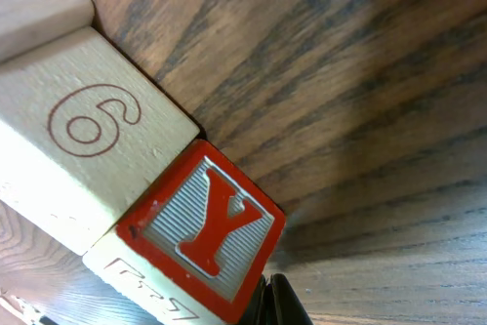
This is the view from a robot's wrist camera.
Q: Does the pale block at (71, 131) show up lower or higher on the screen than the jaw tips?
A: higher
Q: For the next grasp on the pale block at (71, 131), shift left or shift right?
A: left
